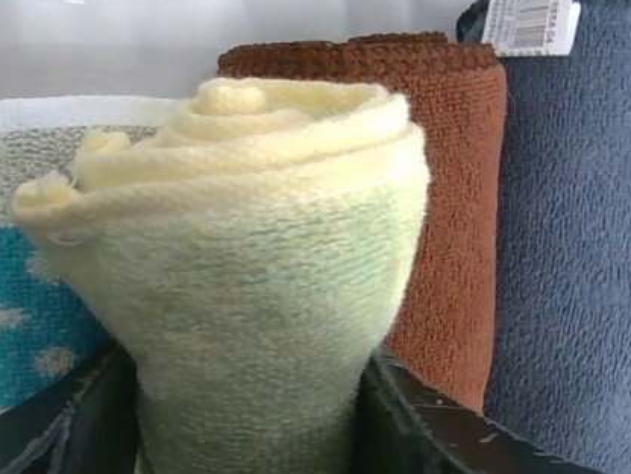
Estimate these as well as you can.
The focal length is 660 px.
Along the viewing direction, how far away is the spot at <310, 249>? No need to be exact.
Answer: 9 cm or so.
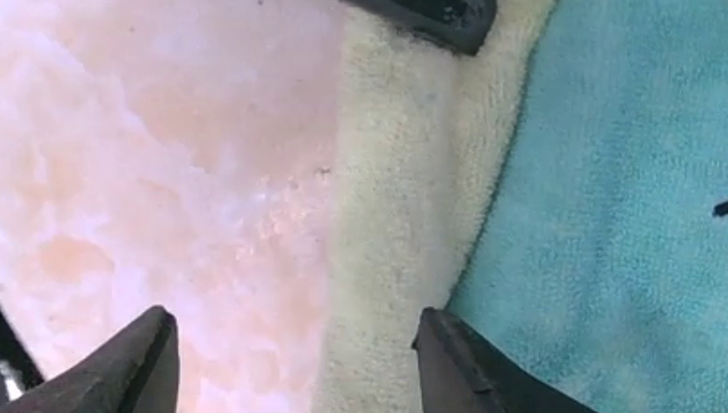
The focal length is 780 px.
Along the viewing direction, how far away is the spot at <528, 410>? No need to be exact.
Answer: 9 cm or so.
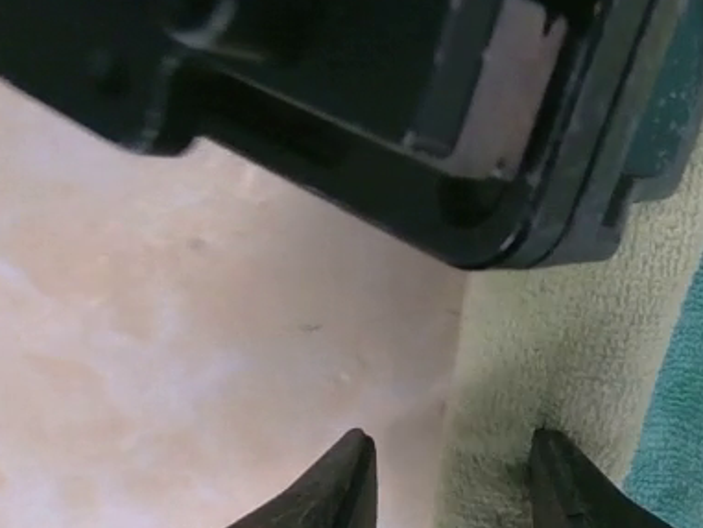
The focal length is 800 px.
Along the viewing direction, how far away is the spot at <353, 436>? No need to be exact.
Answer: 14 cm or so.
